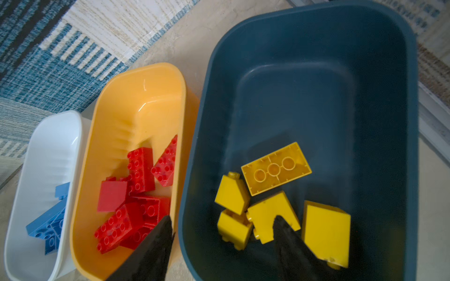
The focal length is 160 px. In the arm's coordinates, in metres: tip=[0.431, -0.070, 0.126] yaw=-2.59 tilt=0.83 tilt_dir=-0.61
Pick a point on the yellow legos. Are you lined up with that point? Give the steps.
Yellow legos: pixel (275, 167)
Where the gripper would land, going straight down: (249, 211)
Offset right in the image: about 0.027 m
Offset up in the image: about 0.041 m
Image right, in the arm's axes = (cos(yaw), sin(yaw)) = (cos(-2.59), sin(-2.59)) = (-0.852, -0.524)
Image up, in the arm's axes = (-sin(yaw), cos(yaw)) = (0.524, -0.852)
Move = offset right * image right + offset up * image up = 0.027 * (-0.852, -0.524) + 0.041 * (0.524, -0.852) = (-0.002, -0.049) m
Target = tip + move = (0.431, -0.070) + (-0.002, -0.049) = (0.429, -0.119) m
Length of the move = sqrt((-0.002)^2 + (-0.049)^2) = 0.049 m
Lined up (within 0.02 m)? 0.049 >= 0.02, so no
